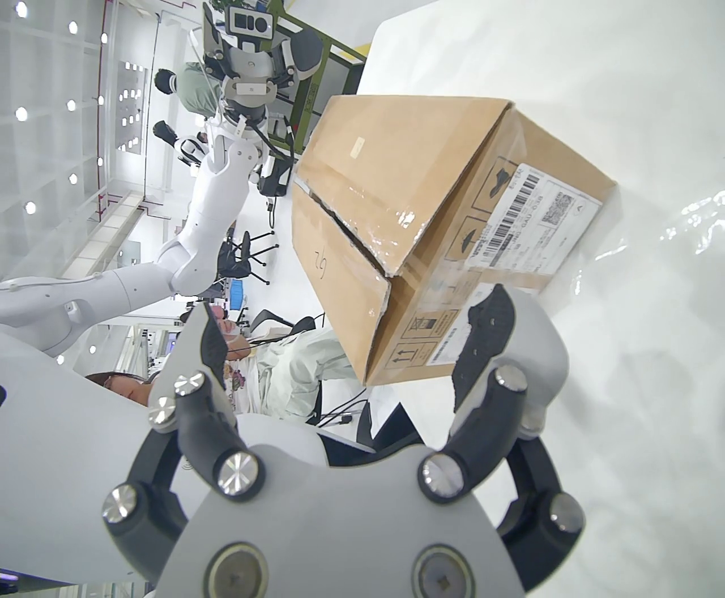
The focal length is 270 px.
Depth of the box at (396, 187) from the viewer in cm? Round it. 20 centimeters
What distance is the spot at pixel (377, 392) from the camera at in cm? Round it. 90 centimeters
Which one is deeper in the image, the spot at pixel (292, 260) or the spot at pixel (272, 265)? the spot at pixel (272, 265)
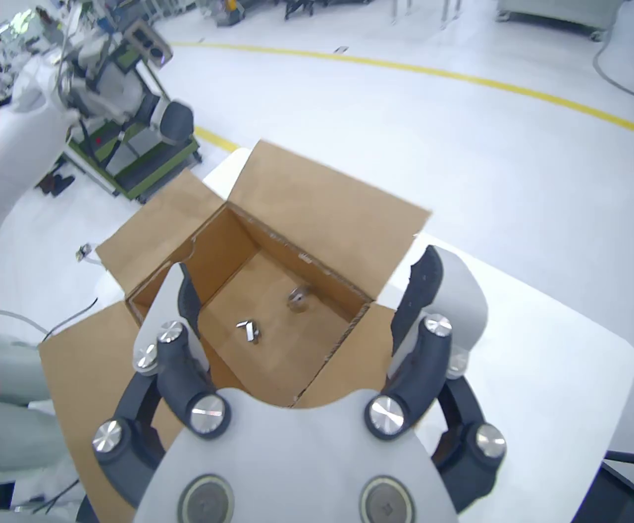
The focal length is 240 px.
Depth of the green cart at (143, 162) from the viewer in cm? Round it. 162 centimeters
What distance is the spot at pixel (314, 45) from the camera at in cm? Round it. 239 centimeters
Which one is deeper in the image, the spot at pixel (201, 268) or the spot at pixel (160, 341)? the spot at pixel (201, 268)
